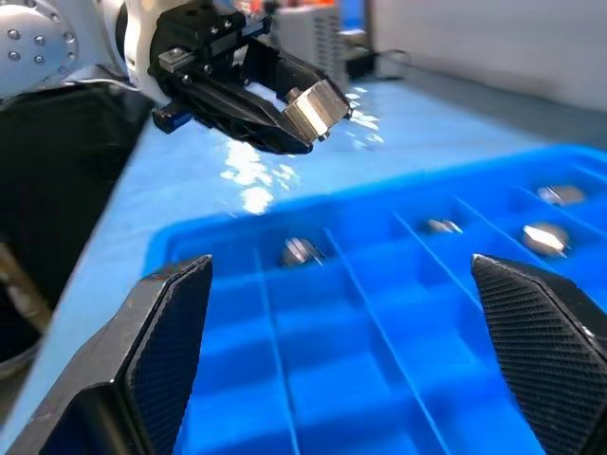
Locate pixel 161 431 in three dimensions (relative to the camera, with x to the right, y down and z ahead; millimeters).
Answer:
(-25, 38, 68)

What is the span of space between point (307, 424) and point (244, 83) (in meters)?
0.198

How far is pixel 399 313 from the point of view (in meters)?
0.214

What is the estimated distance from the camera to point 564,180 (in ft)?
1.039

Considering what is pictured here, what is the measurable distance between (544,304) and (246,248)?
0.222 m

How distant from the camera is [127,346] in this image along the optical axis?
0.063 metres

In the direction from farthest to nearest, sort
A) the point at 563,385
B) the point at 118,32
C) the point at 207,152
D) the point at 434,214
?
the point at 207,152 → the point at 434,214 → the point at 118,32 → the point at 563,385

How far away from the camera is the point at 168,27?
7.94 inches

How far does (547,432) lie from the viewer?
7.4 cm

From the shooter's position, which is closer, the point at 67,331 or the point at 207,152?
the point at 67,331

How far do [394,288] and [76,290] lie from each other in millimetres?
254

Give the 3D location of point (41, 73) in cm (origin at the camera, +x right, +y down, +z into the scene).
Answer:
(-15.9, -9.4, 23.0)

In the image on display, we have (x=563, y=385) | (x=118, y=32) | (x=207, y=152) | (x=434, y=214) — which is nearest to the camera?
(x=563, y=385)

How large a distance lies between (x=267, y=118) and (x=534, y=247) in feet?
0.673

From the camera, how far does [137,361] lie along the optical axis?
0.061 metres

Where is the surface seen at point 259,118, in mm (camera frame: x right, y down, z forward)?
(-20, -54, 191)

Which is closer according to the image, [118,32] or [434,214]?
[118,32]

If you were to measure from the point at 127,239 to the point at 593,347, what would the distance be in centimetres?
38.3

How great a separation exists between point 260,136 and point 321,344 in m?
0.118

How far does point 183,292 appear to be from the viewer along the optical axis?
0.082 m

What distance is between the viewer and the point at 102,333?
0.066 m

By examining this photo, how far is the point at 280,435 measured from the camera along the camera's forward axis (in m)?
0.158

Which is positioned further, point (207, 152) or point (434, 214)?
point (207, 152)
